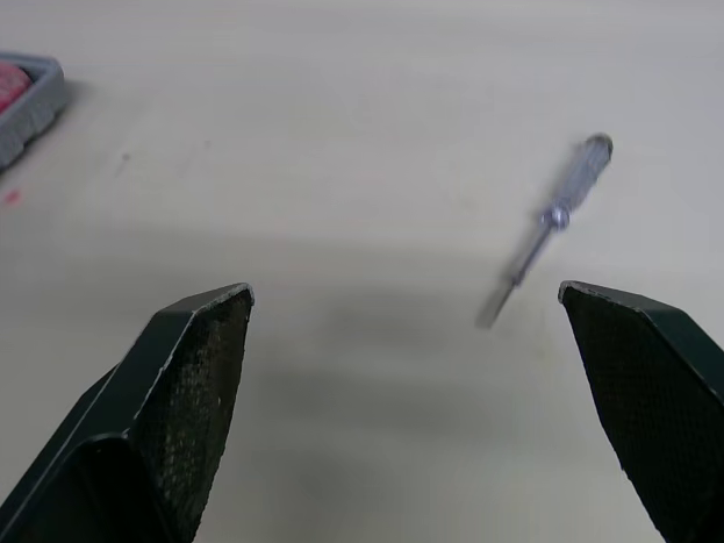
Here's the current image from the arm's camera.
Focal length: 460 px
Estimate depth: pixel (585,306). (in mm)
=> 92 millimeters from the camera.
Which object, pixel (592,341) or pixel (695,384), has more distance to the camera?
=> My answer is pixel (592,341).
How much distance separates the camera from pixel (49,63), in mm?
=> Around 241 millimeters.
How far does pixel (638,361) lie from the point of view of this shot, in mm?
=> I'd estimate 73 millimeters.
Quick one: depth of pixel (31,180), in mm?
=> Roughly 209 millimeters.
Pixel (184,507) — depth, in mm?
=> About 65 millimeters.
Not the pixel distance, the real one: how far is pixel (695,384) from pixel (638,361), in mm?
=> Roughly 12 millimeters in a straight line.
Could you tell me how far apart pixel (31,180) and pixel (49,63) really are, in mm?
=> It comes to 78 millimeters.
